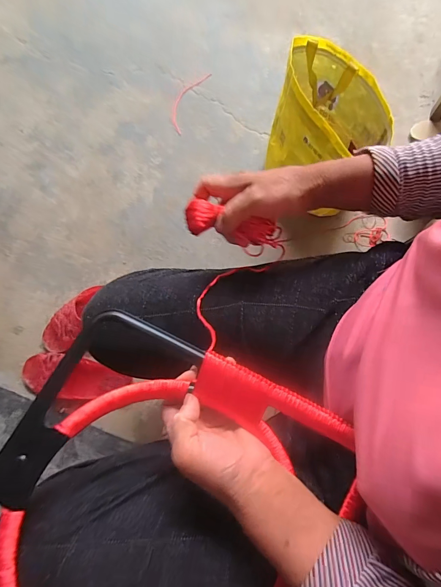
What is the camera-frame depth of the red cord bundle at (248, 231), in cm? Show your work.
Edges: (185, 215), (284, 241)
Actual size across the line of sight ≈ 11.9 cm
Size in the image = √((284 - 185)² + (241 - 215)²) = 102 px
Focal length ≈ 330 px
Depth = focal length · actual size / size in the image = 330 · 11.9 / 102 = 38.5 cm
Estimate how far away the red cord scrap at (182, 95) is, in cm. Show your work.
Edges: (209, 74), (178, 134)
Actual size across the line of sight ≈ 18.9 cm
Size in the image = √((209 - 178)² + (134 - 74)²) = 68 px
Depth = focal length · actual size / size in the image = 330 · 18.9 / 68 = 91.7 cm
